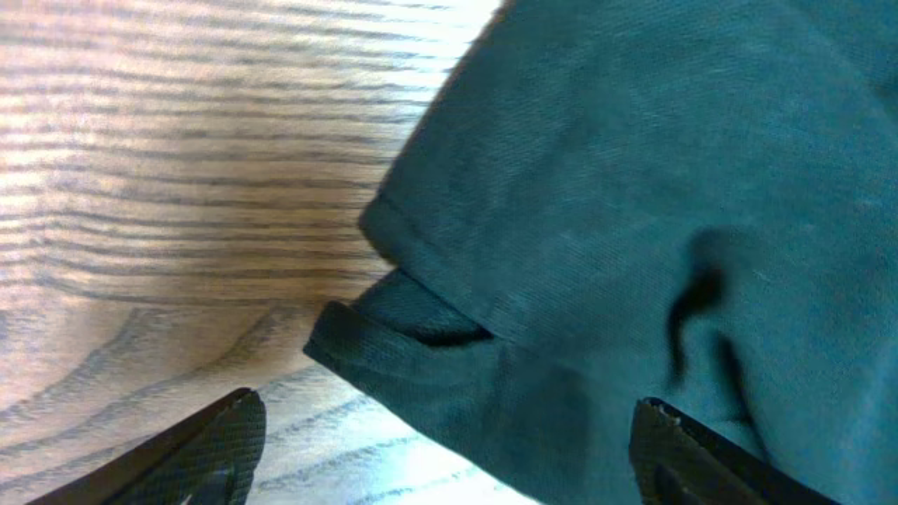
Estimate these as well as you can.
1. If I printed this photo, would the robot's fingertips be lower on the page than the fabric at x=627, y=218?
yes
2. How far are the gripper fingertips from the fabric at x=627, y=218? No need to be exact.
roughly 6 cm
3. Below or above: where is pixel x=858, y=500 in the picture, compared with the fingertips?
below
